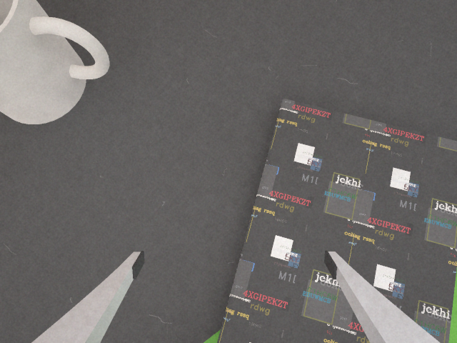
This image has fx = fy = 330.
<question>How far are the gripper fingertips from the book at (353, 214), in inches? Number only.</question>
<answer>4.4</answer>
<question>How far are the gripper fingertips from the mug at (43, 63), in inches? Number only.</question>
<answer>7.2</answer>
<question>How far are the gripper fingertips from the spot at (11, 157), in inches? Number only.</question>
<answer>8.3</answer>
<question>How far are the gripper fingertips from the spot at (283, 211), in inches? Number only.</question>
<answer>3.2</answer>
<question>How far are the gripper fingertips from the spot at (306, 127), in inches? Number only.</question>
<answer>5.1</answer>
